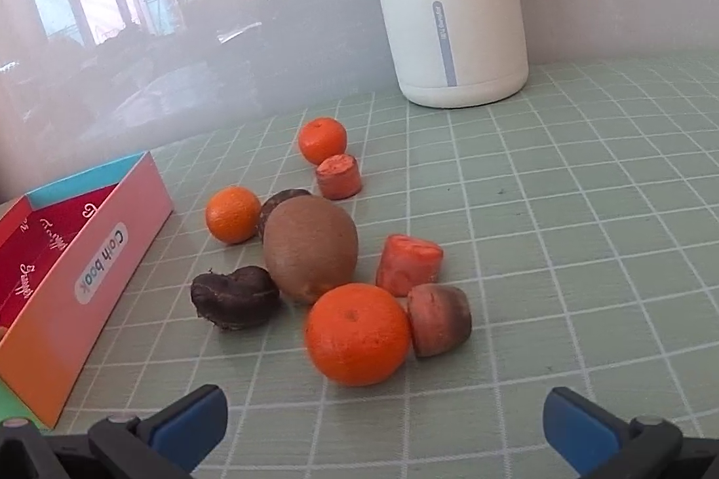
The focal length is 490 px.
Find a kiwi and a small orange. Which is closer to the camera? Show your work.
Kiwi: pixel (309, 236), depth ≈ 23.6 cm
Small orange: pixel (356, 328), depth ≈ 18.6 cm
Depths: 18.6 < 23.6
Closer: small orange
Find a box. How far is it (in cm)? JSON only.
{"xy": [90, 234], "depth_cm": 27.9}
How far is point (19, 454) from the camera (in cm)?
6.7
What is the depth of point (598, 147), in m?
0.32
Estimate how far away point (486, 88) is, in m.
0.41
